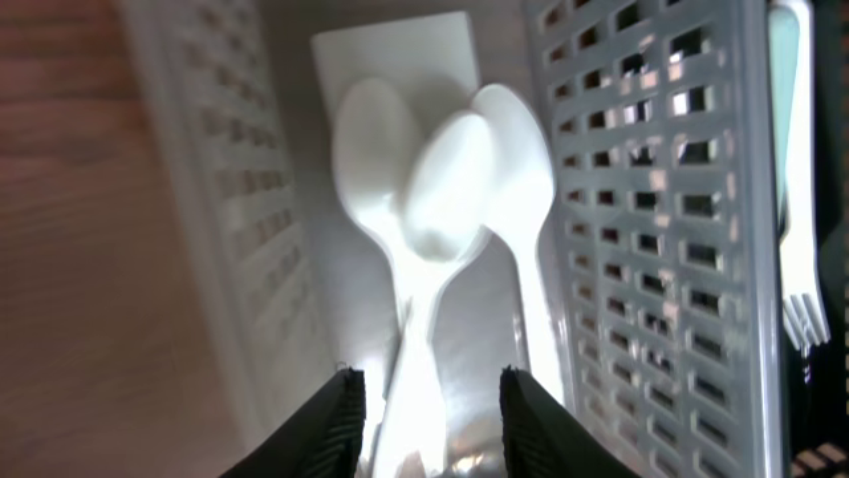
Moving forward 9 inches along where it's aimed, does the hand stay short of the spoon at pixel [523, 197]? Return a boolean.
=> False
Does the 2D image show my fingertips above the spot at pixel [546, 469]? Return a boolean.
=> True
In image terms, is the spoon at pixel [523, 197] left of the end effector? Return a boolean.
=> False
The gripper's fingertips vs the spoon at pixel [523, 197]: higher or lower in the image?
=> Lower
